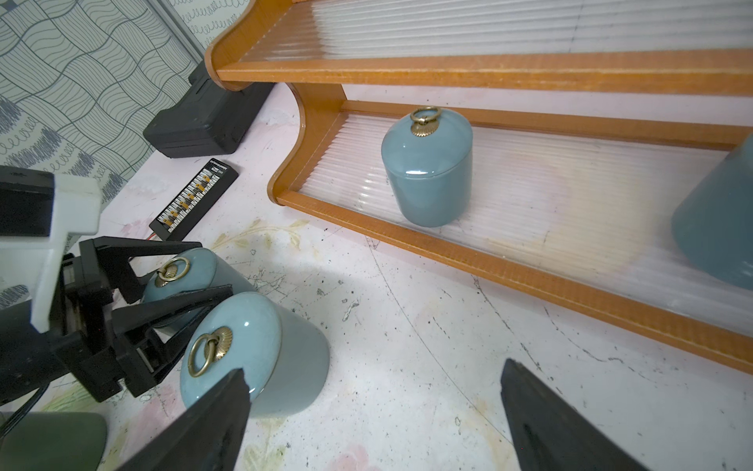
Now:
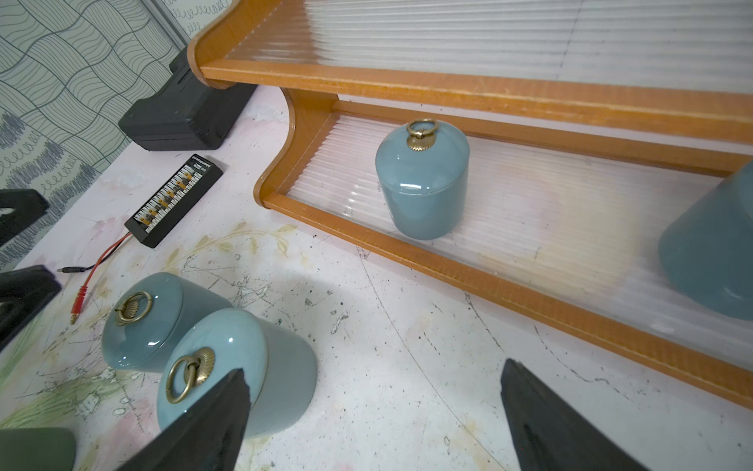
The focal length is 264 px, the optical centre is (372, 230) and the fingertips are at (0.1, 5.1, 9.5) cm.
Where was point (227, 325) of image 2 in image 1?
[245, 308]
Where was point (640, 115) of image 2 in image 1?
[631, 77]
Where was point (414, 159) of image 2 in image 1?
[418, 145]
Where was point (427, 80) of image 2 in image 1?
[426, 63]
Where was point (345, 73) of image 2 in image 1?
[349, 64]
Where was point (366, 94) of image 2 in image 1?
[368, 81]
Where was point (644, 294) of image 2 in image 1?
[660, 272]
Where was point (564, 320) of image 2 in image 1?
[575, 299]
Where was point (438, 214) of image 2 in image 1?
[444, 199]
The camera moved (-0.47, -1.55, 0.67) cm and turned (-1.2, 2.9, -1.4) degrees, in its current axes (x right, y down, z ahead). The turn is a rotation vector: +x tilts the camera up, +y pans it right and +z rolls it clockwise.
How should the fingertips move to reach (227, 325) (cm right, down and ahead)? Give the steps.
Match in image 1: (245, 308)
Lens distortion: small
With the camera's turn undone = (245, 308) rotated by (1.2, -2.9, 1.4) degrees = (227, 301)
Disparity in y = 301 - 325 = -24 px
Pixels from centre = 301 - 230 = 71 px
Depth = (focal length × move down - pixels from centre × move ahead) / disparity = (264 × (-1.55) - 71 × 0.67) / (-24) = (-409.2 - 47.57) / (-24) = -456.77 / (-24) = 19.0 cm
Right of the camera ≈ -10.5 cm
Down from the camera ≈ 6.4 cm
Offset = (right, down, depth) - fingertips = (-10.5, 6.4, 19.0) - (0.1, 5.1, 9.5) = (-10.6, 1.3, 9.5) cm
Between the fingers? no
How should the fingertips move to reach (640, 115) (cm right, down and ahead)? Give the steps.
Match in image 1: (631, 77)
Lens distortion: small
With the camera's turn undone = (631, 77) rotated by (1.2, -2.9, 1.4) degrees = (612, 83)
Disparity in y = 83 - 115 = -32 px
Pixels from centre = 83 - 230 = -147 px
Depth = (focal length × move down - pixels from centre × move ahead) / disparity = (264 × (-1.55) - (-147) × 0.67) / (-32) = (-409.2 - (-98.49)) / (-32) = -310.71 / (-32) = 9.7 cm
Right of the camera ≈ 9.9 cm
Down from the camera ≈ -3.9 cm
Offset = (right, down, depth) - fingertips = (9.9, -3.9, 9.7) - (0.1, 5.1, 9.5) = (9.8, -9.0, 0.2) cm
Between the fingers? no
